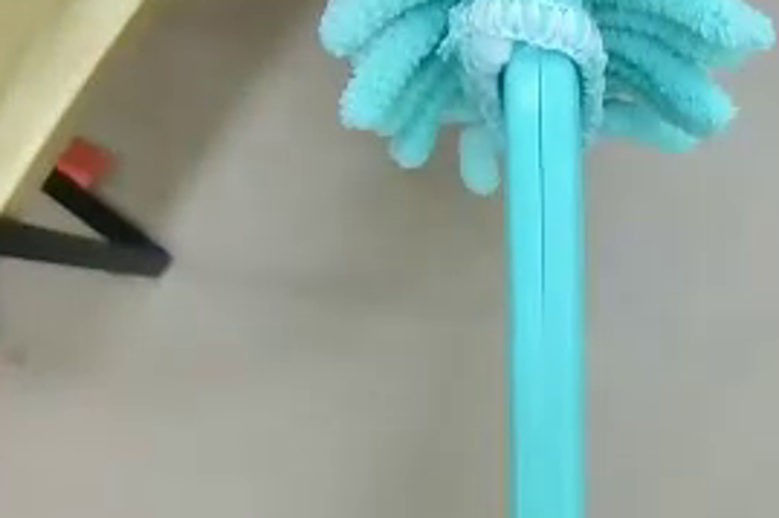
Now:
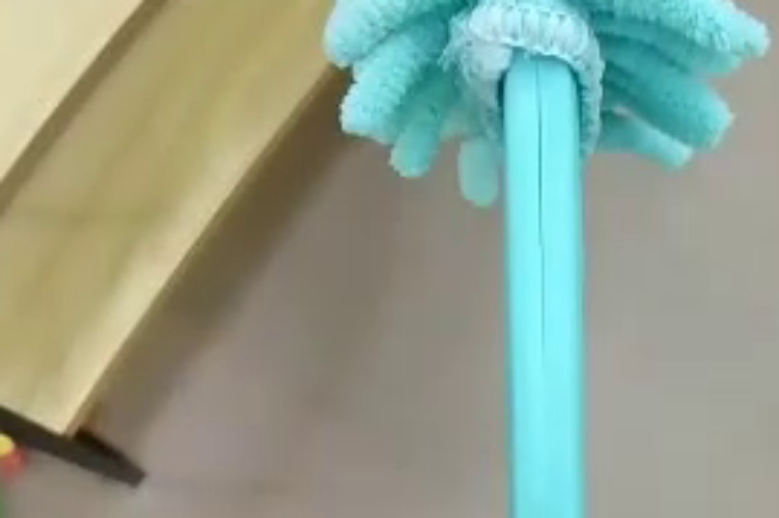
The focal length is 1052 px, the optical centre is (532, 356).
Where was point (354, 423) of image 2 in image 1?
[478, 194]
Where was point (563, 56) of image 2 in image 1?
moved
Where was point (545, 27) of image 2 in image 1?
moved
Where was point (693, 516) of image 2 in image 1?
out of view
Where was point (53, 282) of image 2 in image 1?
out of view
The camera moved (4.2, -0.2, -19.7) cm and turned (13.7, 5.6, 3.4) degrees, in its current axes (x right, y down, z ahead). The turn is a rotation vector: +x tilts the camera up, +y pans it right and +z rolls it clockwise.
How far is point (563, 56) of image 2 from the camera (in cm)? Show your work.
Same point in image 1: it moved, so can't triangulate
Depth ≈ 12.1 cm
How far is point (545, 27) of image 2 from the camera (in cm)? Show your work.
Same point in image 1: it moved, so can't triangulate
Depth ≈ 12.0 cm
